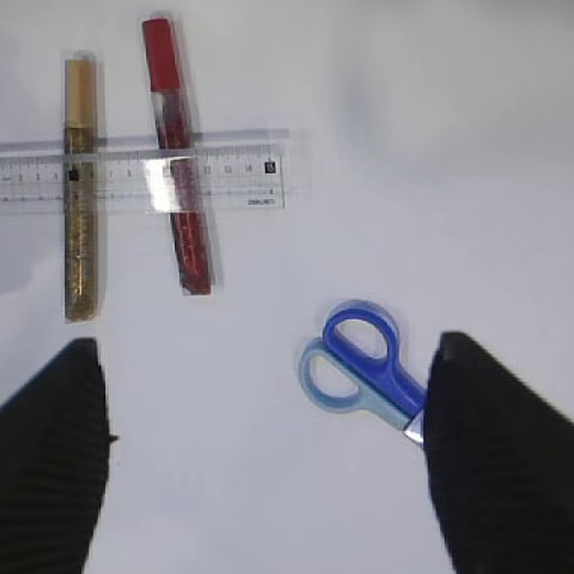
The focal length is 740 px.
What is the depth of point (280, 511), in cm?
36.1
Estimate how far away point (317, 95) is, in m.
0.330
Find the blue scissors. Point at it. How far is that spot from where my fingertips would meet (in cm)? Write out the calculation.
Where the fingertips would meet: at (260, 355), depth: about 12.1 cm
Blue scissors: at (387, 393), depth: about 33.0 cm
Ahead = object depth - fingertip depth = 33.0 - 12.1 = 20.9 cm
Right of the fingertips: about 5.5 cm
Down from the fingertips: about 6.1 cm
Distance = sqrt(ahead^2 + right^2 + down^2) = sqrt(20.9^2 + 5.5^2 + 6.1^2) = 22.5 cm
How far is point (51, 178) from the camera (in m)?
0.369
